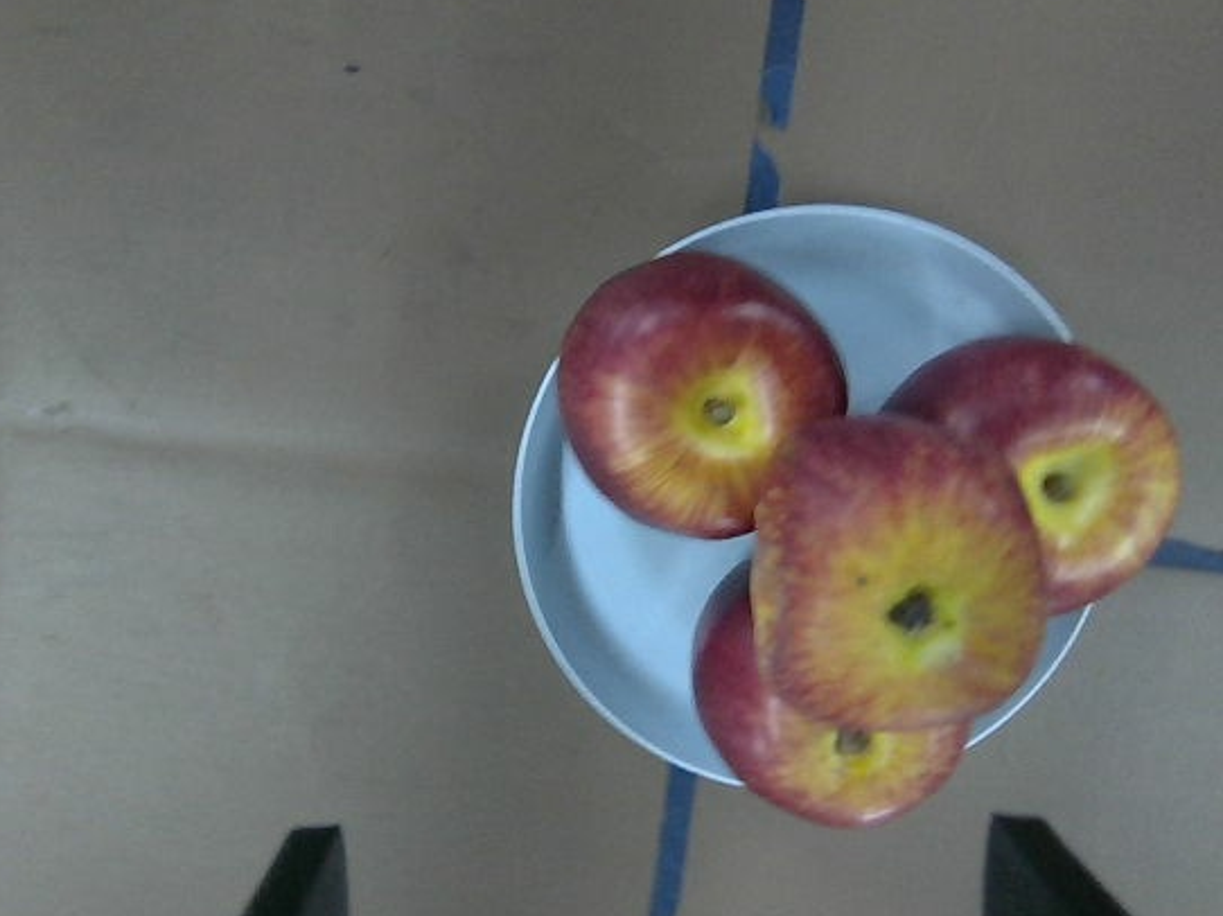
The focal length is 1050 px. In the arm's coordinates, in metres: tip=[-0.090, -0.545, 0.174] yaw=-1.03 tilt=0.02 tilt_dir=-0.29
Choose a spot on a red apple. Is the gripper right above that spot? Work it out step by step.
Red apple: pixel (691, 366)
Spot straight below the gripper: (611, 595)
Error right in the picture ~ 0.018 m
Error up in the picture ~ 0.073 m
Picture right, in the arm's axes = (cos(yaw), sin(yaw)) = (cos(-1.03), sin(-1.03)) = (0.515, -0.857)
Picture up, in the arm's axes = (-sin(yaw), cos(yaw)) = (0.857, 0.515)
Move = error right * picture right + error up * picture up = 0.018 * (0.515, -0.857) + 0.073 * (0.857, 0.515) = (0.072, 0.022) m
Goal = tip + move = (-0.090, -0.545) + (0.072, 0.022) = (-0.018, -0.523) m
Length of the move = sqrt(0.072**2 + 0.022**2) = 0.075 m
Lined up (within 0.02 m)? 0.075 >= 0.02, so no
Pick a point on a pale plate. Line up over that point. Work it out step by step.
Pale plate: pixel (901, 289)
Spot straight below the gripper: (611, 595)
Error right in the picture ~ 0.091 m
Error up in the picture ~ 0.096 m
Picture right, in the arm's axes = (cos(yaw), sin(yaw)) = (cos(-1.03), sin(-1.03)) = (0.515, -0.857)
Picture up, in the arm's axes = (-sin(yaw), cos(yaw)) = (0.857, 0.515)
Move = error right * picture right + error up * picture up = 0.091 * (0.515, -0.857) + 0.096 * (0.857, 0.515) = (0.129, -0.029) m
Goal = tip + move = (-0.090, -0.545) + (0.129, -0.029) = (0.039, -0.574) m
Length of the move = sqrt(0.129**2 + (-0.029)**2) = 0.132 m
Lined up before moving (within 0.02 m)? 0.132 >= 0.02, so no
